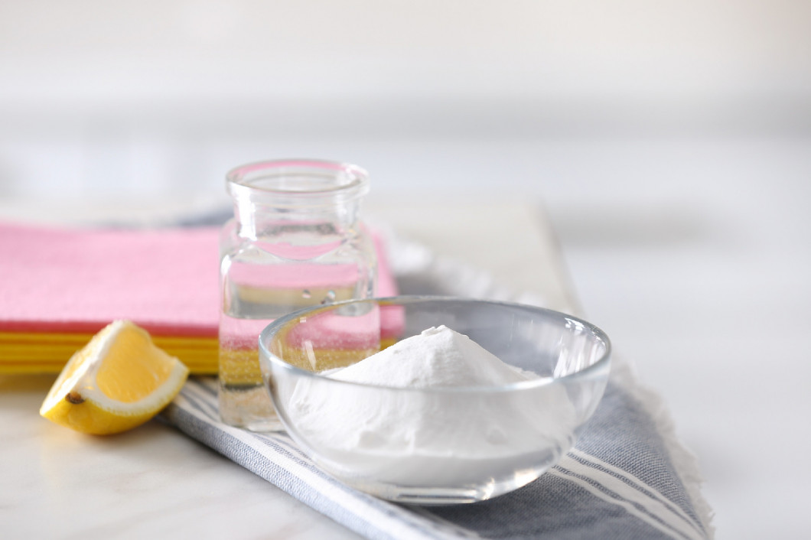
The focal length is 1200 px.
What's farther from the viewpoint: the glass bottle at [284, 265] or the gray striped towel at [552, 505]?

The glass bottle.

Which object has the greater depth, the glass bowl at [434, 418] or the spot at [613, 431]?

The spot at [613, 431].

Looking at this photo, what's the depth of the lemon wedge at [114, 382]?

0.467 m.

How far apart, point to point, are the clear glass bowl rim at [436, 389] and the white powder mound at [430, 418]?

0.011 m.

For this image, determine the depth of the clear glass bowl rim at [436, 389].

0.373 m.

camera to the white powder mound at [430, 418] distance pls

0.377 m.

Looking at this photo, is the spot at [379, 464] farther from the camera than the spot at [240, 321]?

No.

